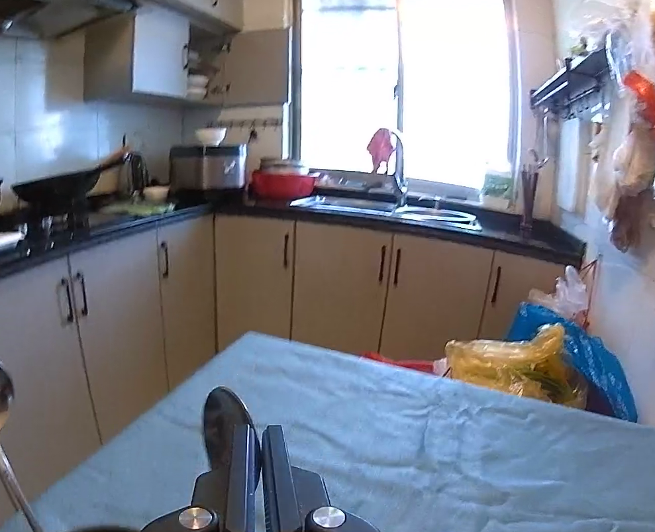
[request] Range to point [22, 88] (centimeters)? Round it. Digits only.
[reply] 111
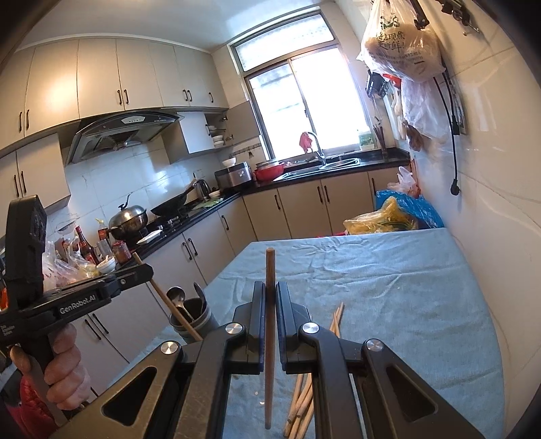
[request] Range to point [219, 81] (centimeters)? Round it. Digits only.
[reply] 189
